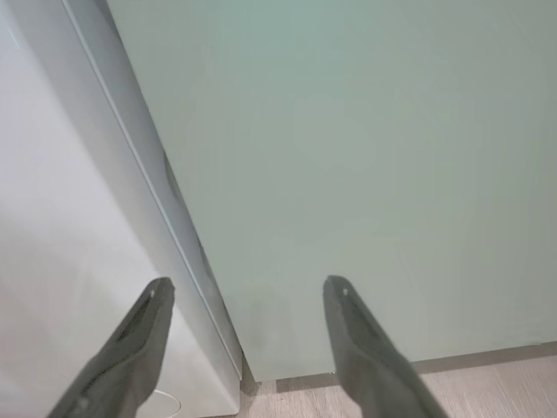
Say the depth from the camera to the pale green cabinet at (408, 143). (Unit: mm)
Somewhere near 233 mm.

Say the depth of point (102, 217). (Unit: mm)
Somewhere near 223 mm.

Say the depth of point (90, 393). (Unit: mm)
Somewhere near 64 mm.

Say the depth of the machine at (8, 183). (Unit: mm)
Somewhere near 201 mm.

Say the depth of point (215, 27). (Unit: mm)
Somewhere near 183 mm.

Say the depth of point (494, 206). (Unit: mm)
Somewhere near 271 mm.

